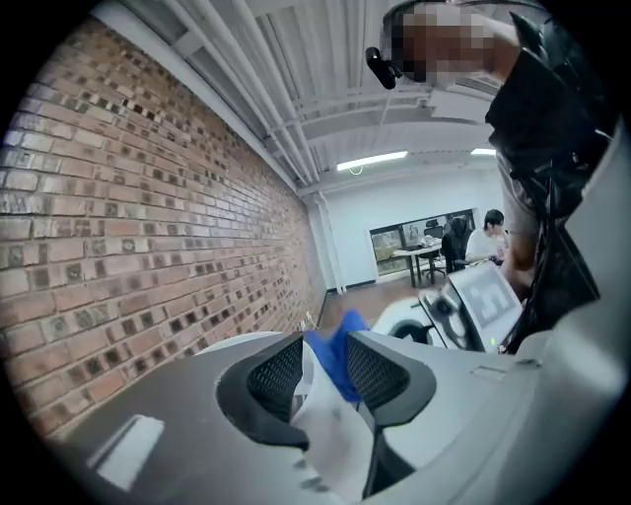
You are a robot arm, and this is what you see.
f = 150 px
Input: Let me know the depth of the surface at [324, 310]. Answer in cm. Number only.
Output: 272
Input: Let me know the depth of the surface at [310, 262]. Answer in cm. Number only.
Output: 264
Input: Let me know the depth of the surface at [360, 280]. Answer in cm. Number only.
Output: 355
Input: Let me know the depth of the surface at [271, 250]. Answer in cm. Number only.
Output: 135
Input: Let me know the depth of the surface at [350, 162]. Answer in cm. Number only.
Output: 211
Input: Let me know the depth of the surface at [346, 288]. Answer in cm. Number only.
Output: 359
